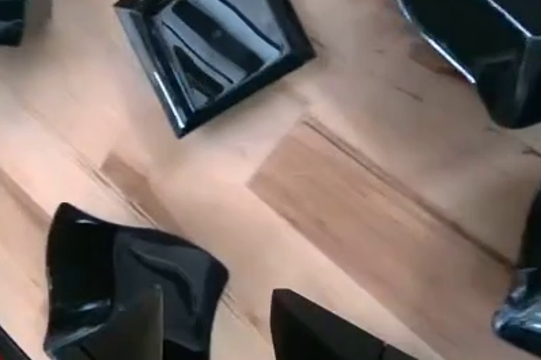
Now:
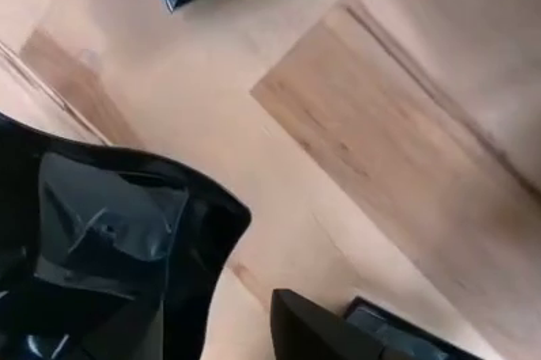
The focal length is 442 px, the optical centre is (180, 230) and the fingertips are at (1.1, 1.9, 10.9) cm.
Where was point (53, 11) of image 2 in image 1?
[120, 141]
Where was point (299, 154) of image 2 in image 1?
[288, 227]
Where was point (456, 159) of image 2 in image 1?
[412, 226]
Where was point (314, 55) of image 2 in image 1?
[287, 156]
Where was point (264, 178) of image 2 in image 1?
[265, 246]
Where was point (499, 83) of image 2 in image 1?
[437, 168]
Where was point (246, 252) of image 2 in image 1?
[259, 304]
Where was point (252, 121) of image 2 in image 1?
[249, 205]
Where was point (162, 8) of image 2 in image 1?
[173, 137]
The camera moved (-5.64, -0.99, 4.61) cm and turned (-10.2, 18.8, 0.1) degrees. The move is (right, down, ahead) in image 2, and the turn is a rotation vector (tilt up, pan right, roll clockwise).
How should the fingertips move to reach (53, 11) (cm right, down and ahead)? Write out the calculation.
In image 1: (120, 141)
Lens distortion: small
Corrected for the turn = (120, 141) rotated by (10.2, -18.8, -0.1) degrees = (-50, 39)
Parallax in x = -50 - 53 = -103 px
Pixels from centre = -50 - 180 = -230 px
Depth = (focal length * move right - pixels from centre * move ahead) / parallax = (442 * (-5.64) - (-230) * 4.61) / (-103) = (-2492.88 - (-1060.3)) / (-103) = -1432.58 / (-103) = 13.9 cm
Right of the camera = (x - centre x) * depth / focal length = (53 - 180) * 13.9 / 442 = -4.0 cm
Down from the camera = (y - centre y) * depth / focal length = (11 - 230) * 13.9 / 442 = -6.9 cm
From the fingertips = (right, down, depth) - fingertips = (-4.0, -6.9, 13.9) - (1.1, 1.9, 10.9) = (-5.1, -8.8, 3.0) cm
Between the fingers? no
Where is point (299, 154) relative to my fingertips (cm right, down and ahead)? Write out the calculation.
In image 1: (288, 227)
Lens distortion: small
Corrected for the turn = (288, 227) rotated by (10.2, -18.8, -0.1) degrees = (141, 148)
Parallax in x = 141 - 299 = -158 px
Pixels from centre = 141 - 180 = -39 px
Depth = (focal length * move right - pixels from centre * move ahead) / parallax = (442 * (-5.64) - (-39) * 4.61) / (-158) = (-2492.88 - (-179.79)) / (-158) = -2313.09 / (-158) = 14.6 cm
Right of the camera = (x - centre x) * depth / focal length = (299 - 180) * 14.6 / 442 = 3.9 cm
Down from the camera = (y - centre y) * depth / focal length = (154 - 230) * 14.6 / 442 = -2.5 cm
From the fingertips = (right, down, depth) - fingertips = (3.9, -2.5, 14.6) - (1.1, 1.9, 10.9) = (2.8, -4.4, 3.7) cm
Between the fingers? no
